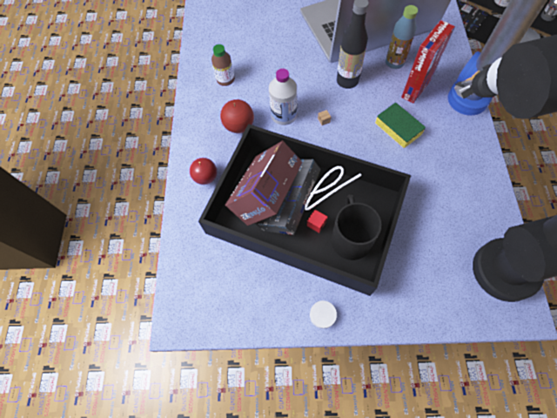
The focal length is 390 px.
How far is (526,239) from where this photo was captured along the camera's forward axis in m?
0.64

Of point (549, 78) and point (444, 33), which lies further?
point (444, 33)

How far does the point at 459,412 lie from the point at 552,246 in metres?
0.94

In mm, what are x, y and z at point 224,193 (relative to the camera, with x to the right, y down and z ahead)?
(-122, -34, 873)

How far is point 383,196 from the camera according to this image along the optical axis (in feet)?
2.91

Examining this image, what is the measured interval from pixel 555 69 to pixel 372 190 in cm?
46.6

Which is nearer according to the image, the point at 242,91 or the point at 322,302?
the point at 322,302

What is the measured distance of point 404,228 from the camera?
2.811ft

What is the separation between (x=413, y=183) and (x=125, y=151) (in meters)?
1.34

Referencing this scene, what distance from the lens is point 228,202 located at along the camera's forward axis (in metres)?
0.80

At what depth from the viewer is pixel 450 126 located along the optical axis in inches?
37.81

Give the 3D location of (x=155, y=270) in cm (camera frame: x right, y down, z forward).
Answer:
(-48.5, 24.2, 152.9)

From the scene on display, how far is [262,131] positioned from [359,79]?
0.32 m

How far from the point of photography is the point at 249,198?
0.75 m

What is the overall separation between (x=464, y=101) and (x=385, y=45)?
27.6cm

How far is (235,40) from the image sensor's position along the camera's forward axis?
3.631 feet

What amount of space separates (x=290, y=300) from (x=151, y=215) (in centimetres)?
100.6

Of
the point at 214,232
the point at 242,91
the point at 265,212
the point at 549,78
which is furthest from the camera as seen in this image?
the point at 242,91

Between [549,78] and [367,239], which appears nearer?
[549,78]

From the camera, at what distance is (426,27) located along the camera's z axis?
1067mm

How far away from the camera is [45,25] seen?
211.3cm

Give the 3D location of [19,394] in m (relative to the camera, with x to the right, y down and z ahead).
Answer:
(-0.909, 0.653, 1.364)

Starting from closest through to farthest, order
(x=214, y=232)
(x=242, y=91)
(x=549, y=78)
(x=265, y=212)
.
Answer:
(x=549, y=78)
(x=265, y=212)
(x=214, y=232)
(x=242, y=91)
